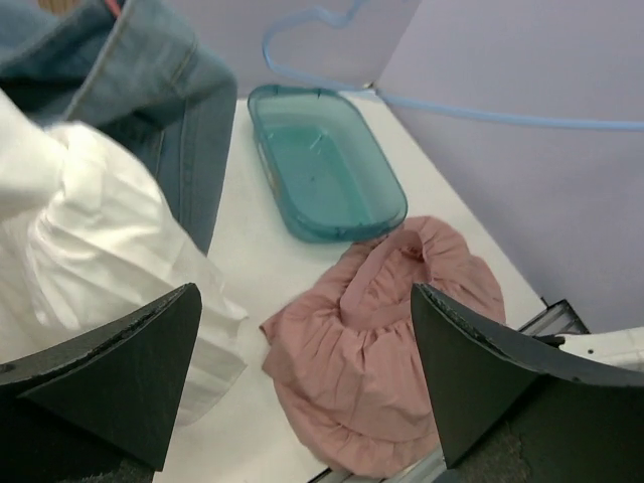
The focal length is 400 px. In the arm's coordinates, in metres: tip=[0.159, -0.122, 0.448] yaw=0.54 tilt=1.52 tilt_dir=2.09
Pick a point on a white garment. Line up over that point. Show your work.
White garment: at (95, 246)
Where the gripper would land: (188, 456)
Offset right in the picture ~ -0.082 m
Offset up in the picture ~ 0.019 m
Picture right, in the arm's axes = (cos(yaw), sin(yaw)) = (cos(0.54), sin(0.54)) = (0.858, 0.514)
Picture up, in the arm's axes = (-sin(yaw), cos(yaw)) = (-0.514, 0.858)
Move = offset right * picture right + offset up * picture up = -0.082 * (0.858, 0.514) + 0.019 * (-0.514, 0.858) = (-0.080, -0.026) m
New position = tip + move = (0.159, -0.122) + (-0.080, -0.026) = (0.079, -0.148) m
Distance to move = sqrt((-0.080)**2 + (-0.026)**2) = 0.084 m
Lined up before moving (within 0.02 m)? 0.084 >= 0.02, so no
